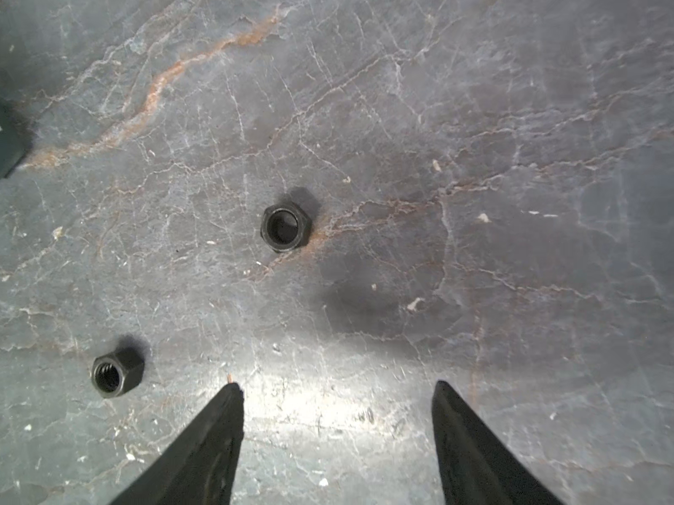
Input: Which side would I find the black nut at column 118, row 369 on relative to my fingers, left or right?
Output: left
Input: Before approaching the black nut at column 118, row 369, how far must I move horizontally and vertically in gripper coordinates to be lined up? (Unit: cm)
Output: left 11.0 centimeters; down 3.2 centimeters
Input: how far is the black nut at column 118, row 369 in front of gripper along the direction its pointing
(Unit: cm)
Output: 4.1 centimeters
